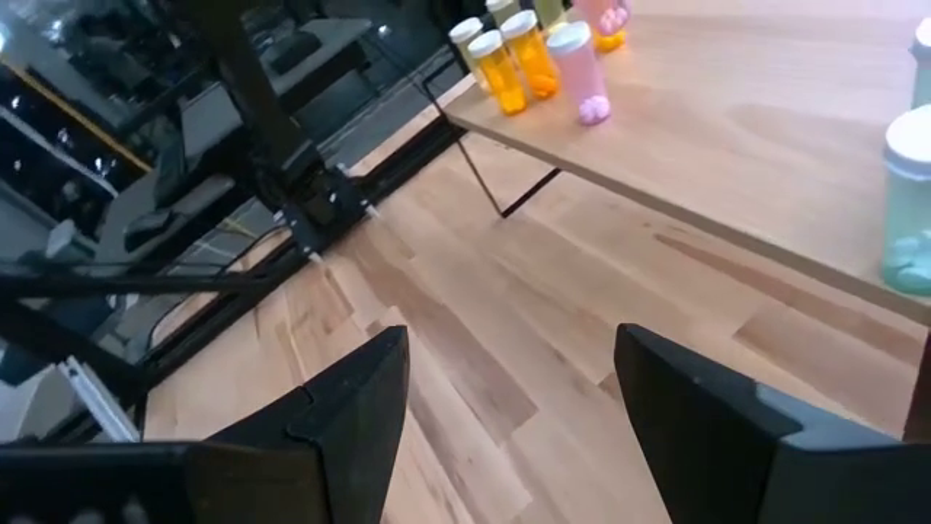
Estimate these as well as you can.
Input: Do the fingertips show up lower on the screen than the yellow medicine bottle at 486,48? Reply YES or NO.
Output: YES.
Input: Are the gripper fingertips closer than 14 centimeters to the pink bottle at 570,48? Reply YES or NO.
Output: NO.
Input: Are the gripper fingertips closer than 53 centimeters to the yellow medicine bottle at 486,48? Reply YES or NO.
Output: YES.
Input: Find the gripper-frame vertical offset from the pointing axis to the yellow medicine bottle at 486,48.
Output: 8.1 centimeters up.
